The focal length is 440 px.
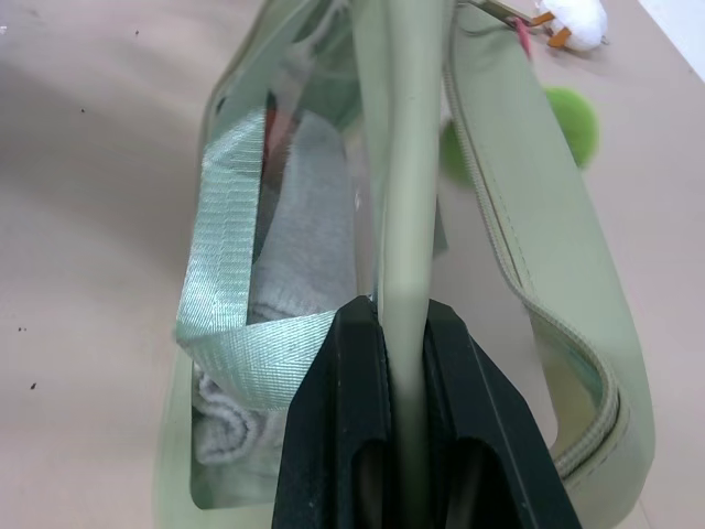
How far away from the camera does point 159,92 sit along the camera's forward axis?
296mm

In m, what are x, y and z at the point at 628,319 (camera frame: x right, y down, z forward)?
(0.077, 0.014, 0.117)

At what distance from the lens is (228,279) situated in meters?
0.127

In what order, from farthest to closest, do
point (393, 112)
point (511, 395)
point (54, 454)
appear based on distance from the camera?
point (54, 454)
point (393, 112)
point (511, 395)

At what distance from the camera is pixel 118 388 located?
203mm

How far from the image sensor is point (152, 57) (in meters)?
0.309

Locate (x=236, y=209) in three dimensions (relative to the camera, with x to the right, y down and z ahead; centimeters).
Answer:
(-3.5, -1.8, 14.0)

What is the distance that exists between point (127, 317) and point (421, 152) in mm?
191

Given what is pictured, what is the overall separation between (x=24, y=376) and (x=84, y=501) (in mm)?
62

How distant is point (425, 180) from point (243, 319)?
0.063 meters

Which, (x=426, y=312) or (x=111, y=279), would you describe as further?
(x=111, y=279)

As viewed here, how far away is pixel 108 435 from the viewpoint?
0.193m

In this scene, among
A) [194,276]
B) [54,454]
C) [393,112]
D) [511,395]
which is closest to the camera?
[511,395]

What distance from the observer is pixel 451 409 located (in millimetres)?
60

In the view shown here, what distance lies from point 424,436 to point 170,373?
17.8 cm

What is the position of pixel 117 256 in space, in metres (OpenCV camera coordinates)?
(-0.122, -0.005, 0.233)

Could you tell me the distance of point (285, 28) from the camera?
0.156 meters

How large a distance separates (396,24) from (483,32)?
0.072 m

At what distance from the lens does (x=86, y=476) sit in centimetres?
18.4

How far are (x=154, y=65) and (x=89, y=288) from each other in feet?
0.575

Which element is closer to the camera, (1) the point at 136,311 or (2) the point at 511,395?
(2) the point at 511,395

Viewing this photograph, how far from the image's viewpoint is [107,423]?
0.195m
